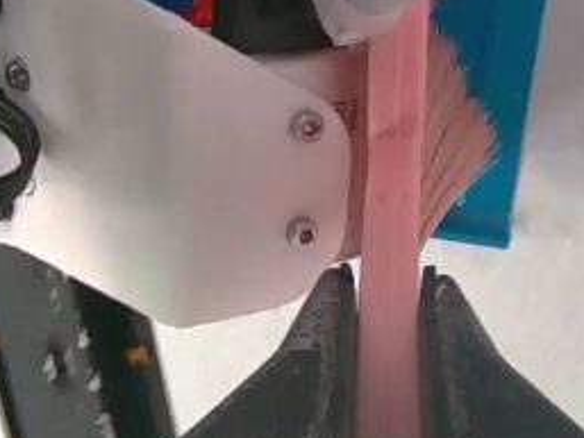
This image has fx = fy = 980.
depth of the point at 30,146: 179mm
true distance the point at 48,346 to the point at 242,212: 228mm
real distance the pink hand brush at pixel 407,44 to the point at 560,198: 144mm
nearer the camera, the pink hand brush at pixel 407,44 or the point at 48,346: the pink hand brush at pixel 407,44
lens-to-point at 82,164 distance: 175mm
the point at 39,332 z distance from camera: 374mm
